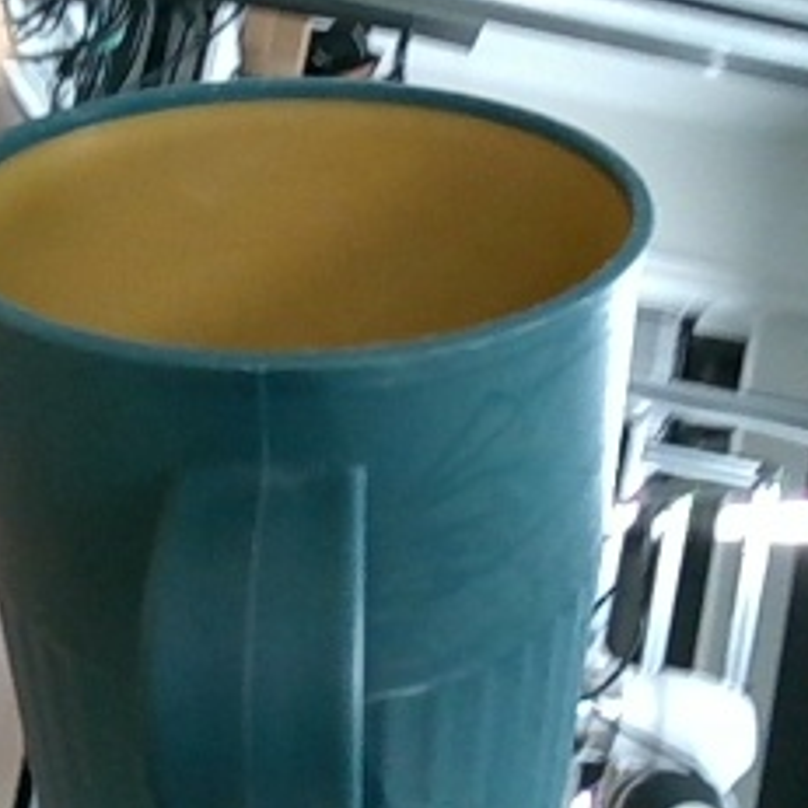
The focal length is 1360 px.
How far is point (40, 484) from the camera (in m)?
0.127
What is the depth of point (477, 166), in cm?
17.4
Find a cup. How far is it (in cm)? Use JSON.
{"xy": [334, 285], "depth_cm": 18.4}
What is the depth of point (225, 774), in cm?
10.8
